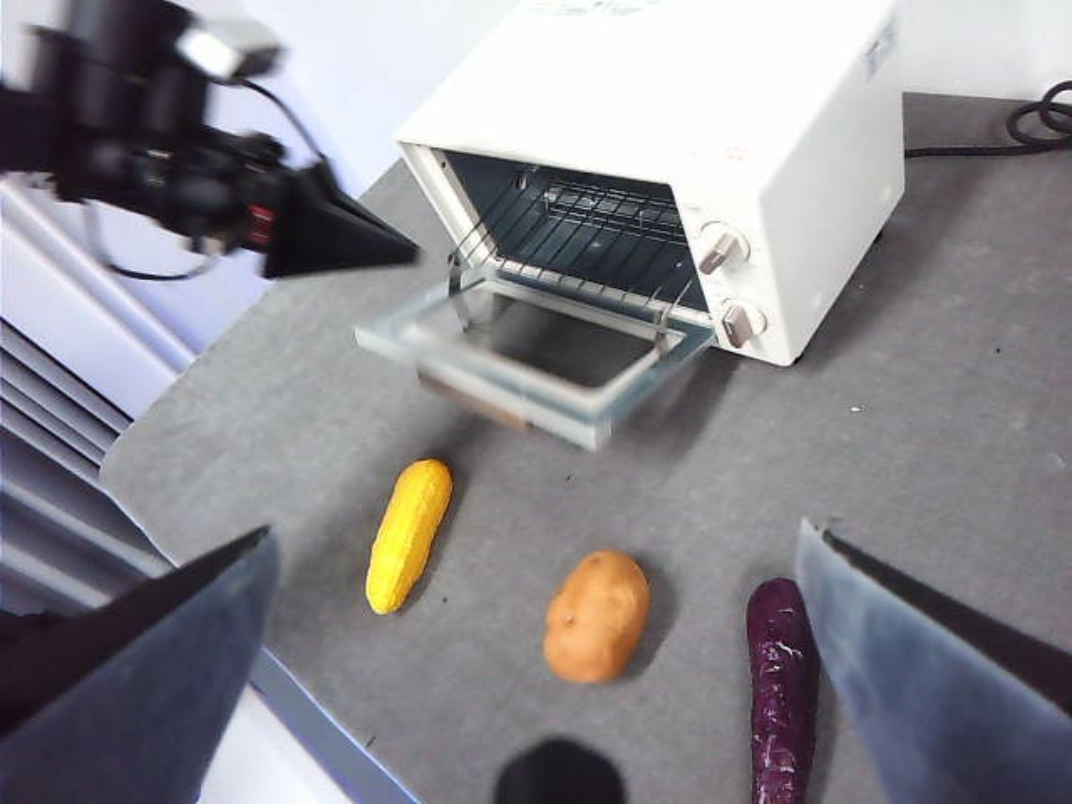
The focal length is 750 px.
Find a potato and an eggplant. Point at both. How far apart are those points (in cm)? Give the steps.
Potato: pixel (597, 612), depth: about 49.3 cm
Eggplant: pixel (783, 652), depth: about 45.4 cm
Gap in the image plane: about 11.0 cm
Depth gap = 49.3 - 45.4 = 3.9 cm
Straight-line distance = sqrt(gap in the image plane^2 + depth gap^2) = sqrt(11.0^2 + 3.9^2) = 11.7 cm
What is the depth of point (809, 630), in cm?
46.6
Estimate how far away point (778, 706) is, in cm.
43.7
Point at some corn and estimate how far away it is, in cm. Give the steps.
Location: (419, 503)
Edge pixels: (377, 613), (434, 460)
Apparent size = sqrt((434 - 377)^2 + (613 - 460)^2) = 163 px
Physical size: about 13.3 cm
Depth = focal length * physical size / apparent size = 750 * 13.3 / 163 = 61.2 cm
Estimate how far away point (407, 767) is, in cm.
53.7
